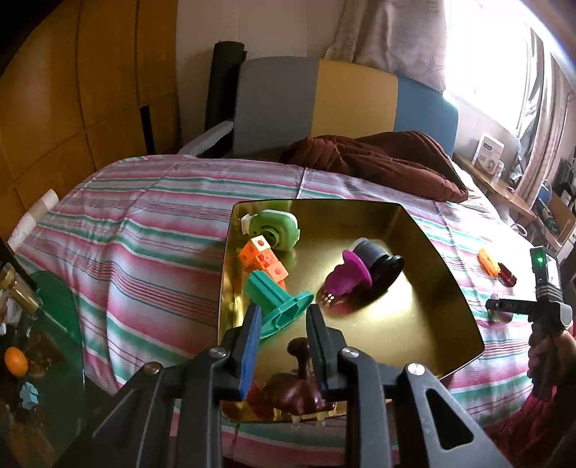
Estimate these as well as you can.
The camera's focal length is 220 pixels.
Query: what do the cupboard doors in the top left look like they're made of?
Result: they look like they're made of wood.
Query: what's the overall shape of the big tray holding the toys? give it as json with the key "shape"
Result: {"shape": "rounded rectangle"}
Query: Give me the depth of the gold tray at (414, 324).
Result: Approximately 24.1 cm
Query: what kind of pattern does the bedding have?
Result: thin multicolored stripes
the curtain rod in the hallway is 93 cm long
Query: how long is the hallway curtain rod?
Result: 93 cm
